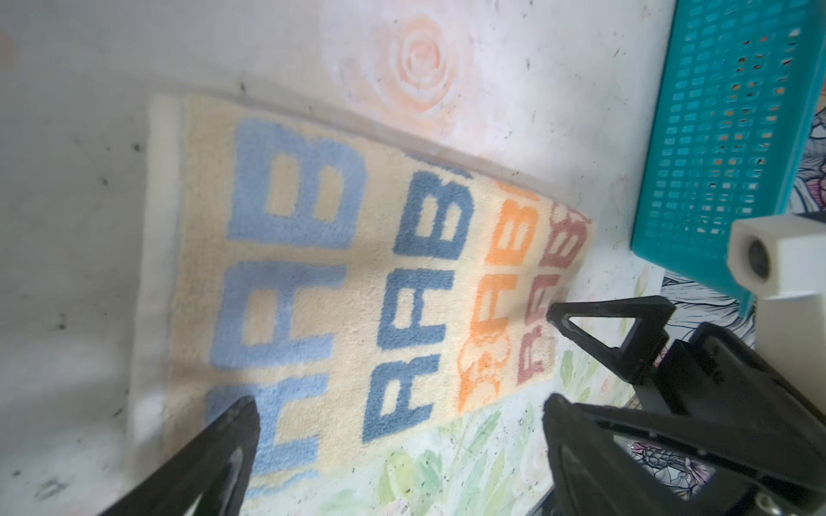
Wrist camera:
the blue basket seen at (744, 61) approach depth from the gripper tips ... 23.9 centimeters
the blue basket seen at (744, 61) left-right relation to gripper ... right
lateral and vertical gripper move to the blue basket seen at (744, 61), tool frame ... right: 31.2 centimeters, up: 11.1 centimeters
